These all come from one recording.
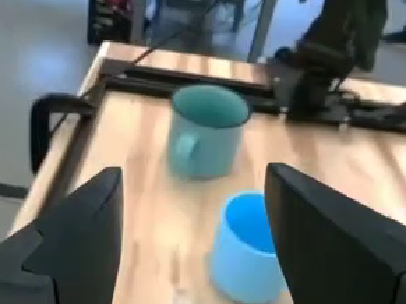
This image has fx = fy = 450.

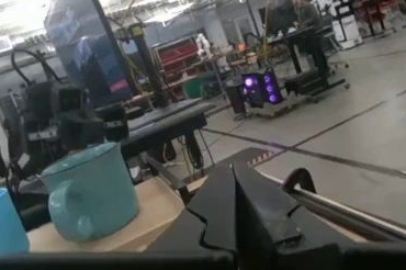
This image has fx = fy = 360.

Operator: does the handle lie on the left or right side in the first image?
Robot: Left
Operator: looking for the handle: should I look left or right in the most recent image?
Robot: Left
